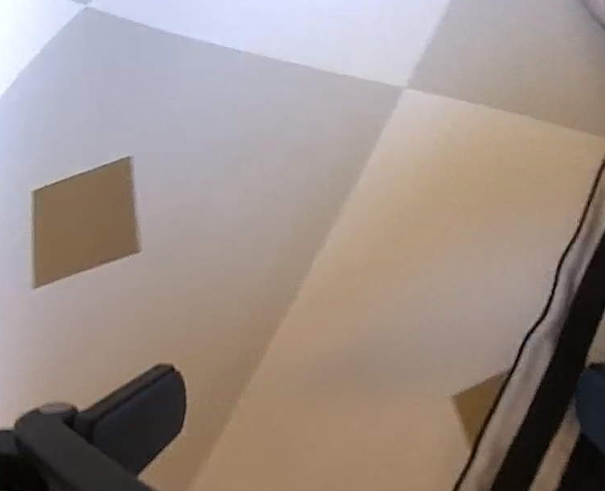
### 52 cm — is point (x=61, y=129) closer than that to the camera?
Yes

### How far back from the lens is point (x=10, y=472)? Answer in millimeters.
86

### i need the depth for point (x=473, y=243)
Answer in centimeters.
17.6

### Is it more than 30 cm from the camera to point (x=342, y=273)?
No

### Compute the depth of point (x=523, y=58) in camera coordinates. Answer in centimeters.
19.7

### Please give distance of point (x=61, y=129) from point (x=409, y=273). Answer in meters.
0.157

